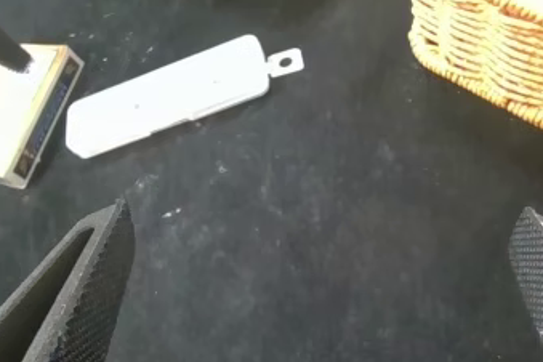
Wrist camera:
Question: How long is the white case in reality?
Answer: 13.0 centimetres.

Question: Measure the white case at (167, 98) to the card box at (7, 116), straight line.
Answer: 11.3 centimetres.

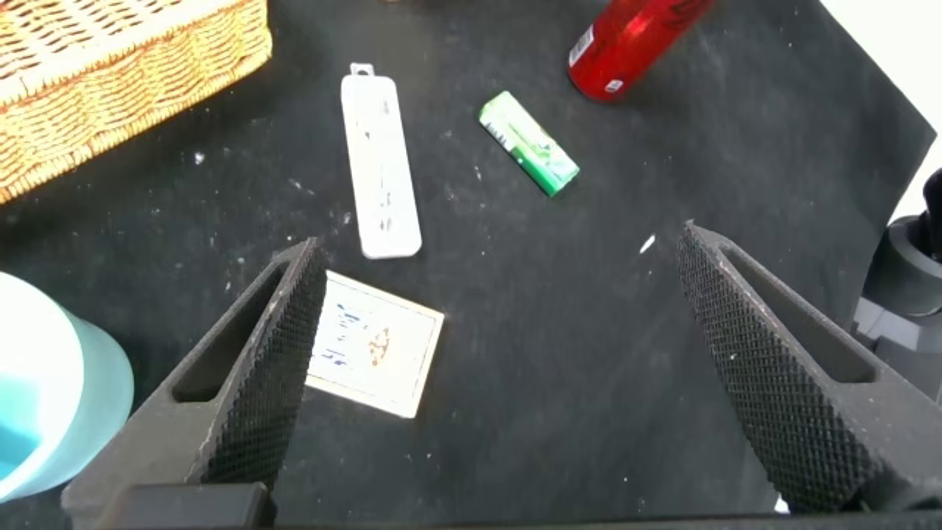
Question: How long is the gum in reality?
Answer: 8.2 centimetres.

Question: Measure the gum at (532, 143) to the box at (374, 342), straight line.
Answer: 18.3 centimetres.

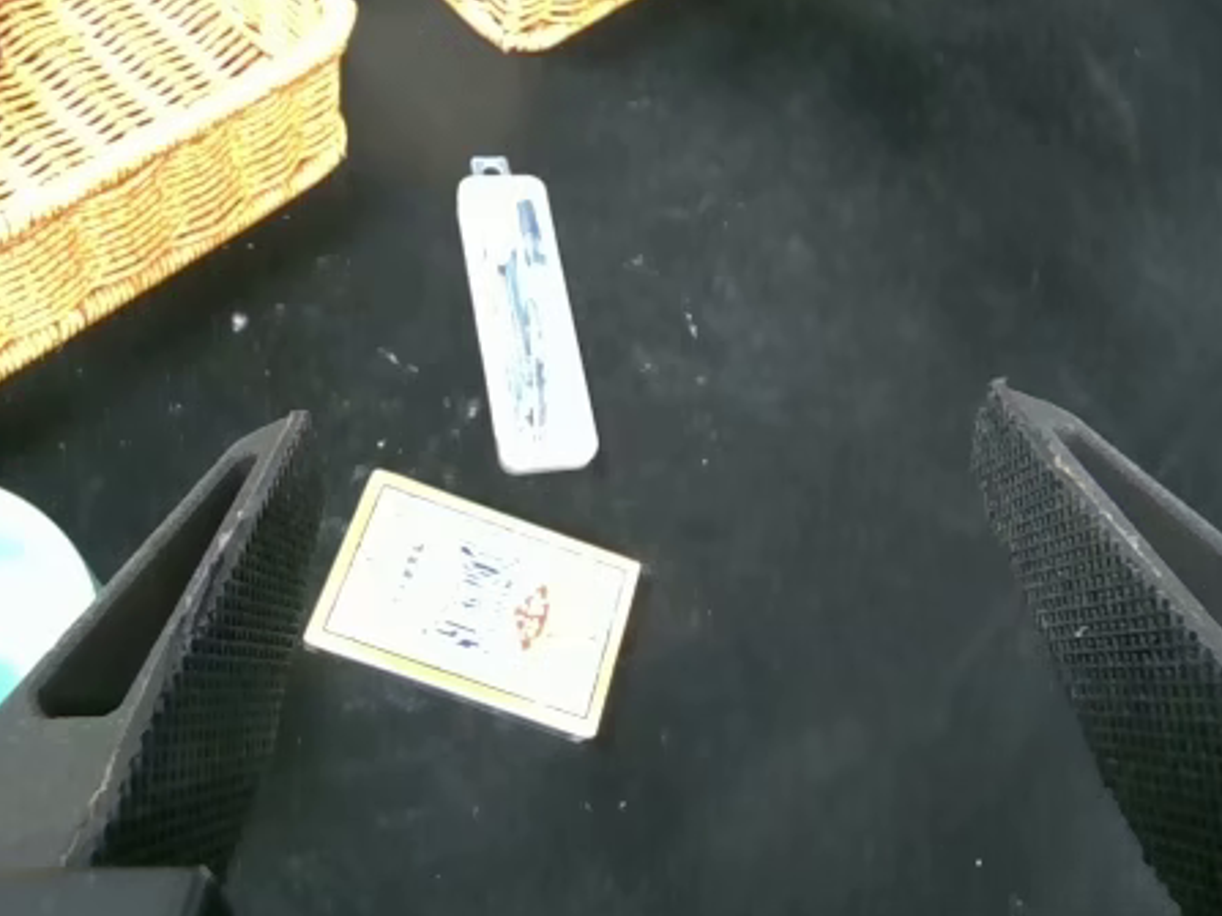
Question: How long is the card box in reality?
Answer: 9.7 centimetres.

